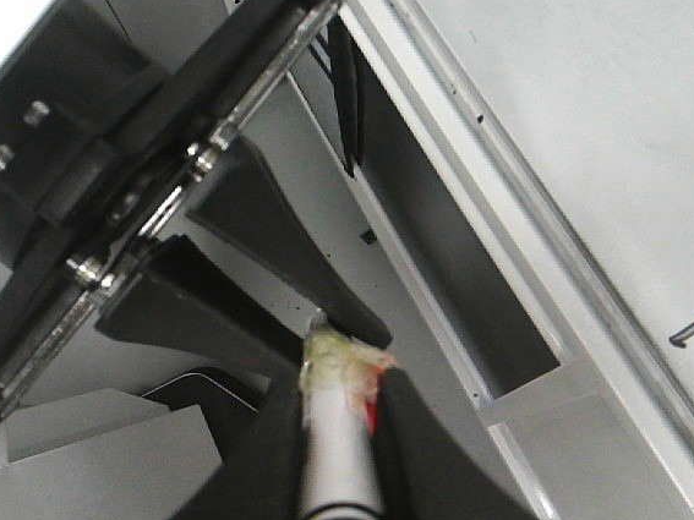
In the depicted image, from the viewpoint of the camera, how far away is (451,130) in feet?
1.08

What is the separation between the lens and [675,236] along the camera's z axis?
7.74 inches

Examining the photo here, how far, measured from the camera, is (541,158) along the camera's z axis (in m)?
0.25

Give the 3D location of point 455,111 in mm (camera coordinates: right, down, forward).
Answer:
(58, -79, 321)

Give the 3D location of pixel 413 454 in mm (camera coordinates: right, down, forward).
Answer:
(9, 27, 82)

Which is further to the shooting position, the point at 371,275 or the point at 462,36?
the point at 371,275

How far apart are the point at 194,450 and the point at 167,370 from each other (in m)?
0.28

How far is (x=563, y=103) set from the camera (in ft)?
0.71

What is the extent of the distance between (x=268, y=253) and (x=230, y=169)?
24 millimetres

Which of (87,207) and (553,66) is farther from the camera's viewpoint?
(553,66)

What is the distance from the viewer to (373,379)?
4.49 inches

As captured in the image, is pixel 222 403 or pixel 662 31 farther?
pixel 222 403

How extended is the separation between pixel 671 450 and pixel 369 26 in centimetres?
28.8

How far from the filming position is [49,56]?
13.1 cm

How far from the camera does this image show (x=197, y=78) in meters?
0.14

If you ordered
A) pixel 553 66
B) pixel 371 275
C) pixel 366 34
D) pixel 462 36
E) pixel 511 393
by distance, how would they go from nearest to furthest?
pixel 553 66, pixel 462 36, pixel 366 34, pixel 511 393, pixel 371 275

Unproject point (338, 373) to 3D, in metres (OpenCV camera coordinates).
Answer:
(-0.002, 0.022, 0.113)

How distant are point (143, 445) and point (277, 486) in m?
0.73

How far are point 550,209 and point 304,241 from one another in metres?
0.14

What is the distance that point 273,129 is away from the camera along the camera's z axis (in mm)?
1203

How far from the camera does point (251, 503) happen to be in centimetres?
7.2

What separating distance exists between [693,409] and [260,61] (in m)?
0.21

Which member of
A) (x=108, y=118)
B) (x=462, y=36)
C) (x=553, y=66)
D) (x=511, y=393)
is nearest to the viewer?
(x=108, y=118)
